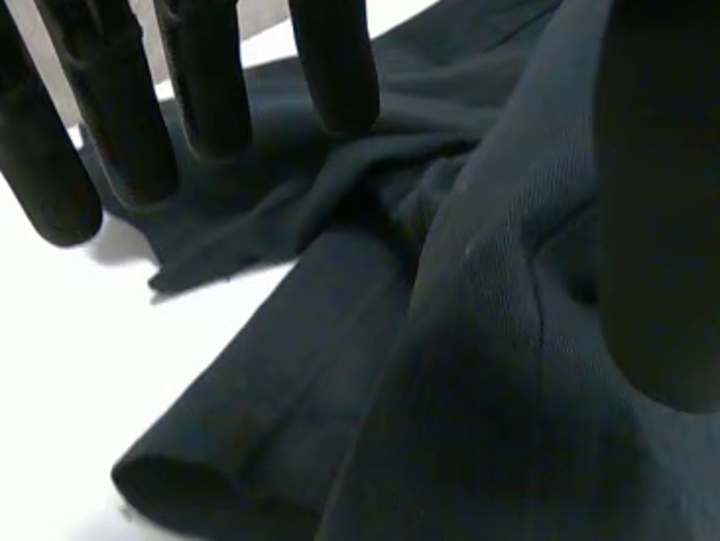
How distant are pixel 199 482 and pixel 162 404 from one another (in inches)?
2.34

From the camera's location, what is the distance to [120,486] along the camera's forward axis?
0.23 metres

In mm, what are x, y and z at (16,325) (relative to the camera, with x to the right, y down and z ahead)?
(-167, 27, 367)

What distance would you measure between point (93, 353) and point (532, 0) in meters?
0.33

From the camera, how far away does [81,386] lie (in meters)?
0.30

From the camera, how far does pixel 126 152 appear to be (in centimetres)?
14.9

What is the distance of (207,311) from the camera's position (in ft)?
1.08

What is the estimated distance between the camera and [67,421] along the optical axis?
0.29m

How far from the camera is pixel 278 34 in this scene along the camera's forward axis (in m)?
0.80

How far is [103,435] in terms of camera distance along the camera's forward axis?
274mm

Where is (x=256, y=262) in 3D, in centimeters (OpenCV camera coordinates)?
(-4.7, -0.3, 35.3)

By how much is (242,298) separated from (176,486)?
11.4cm

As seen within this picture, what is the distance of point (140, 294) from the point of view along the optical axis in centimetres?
36.1

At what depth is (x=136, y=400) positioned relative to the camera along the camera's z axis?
0.943 ft

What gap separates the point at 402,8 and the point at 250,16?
18.6 centimetres

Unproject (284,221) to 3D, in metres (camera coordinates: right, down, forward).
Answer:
(-0.035, -0.022, 0.352)
